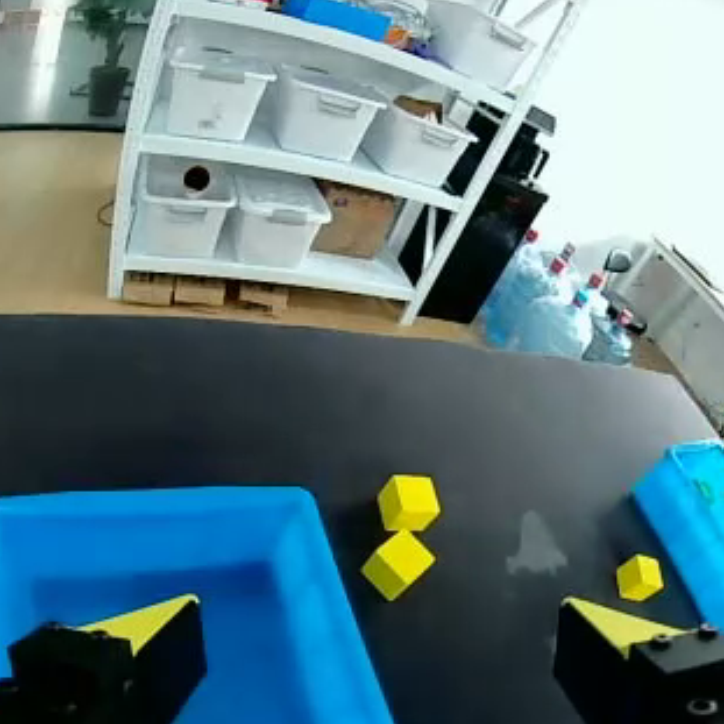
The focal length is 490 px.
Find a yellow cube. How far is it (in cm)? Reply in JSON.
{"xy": [399, 557], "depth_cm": 30.0}
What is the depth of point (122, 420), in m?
0.314
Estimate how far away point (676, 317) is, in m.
2.871
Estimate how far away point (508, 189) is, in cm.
158.1
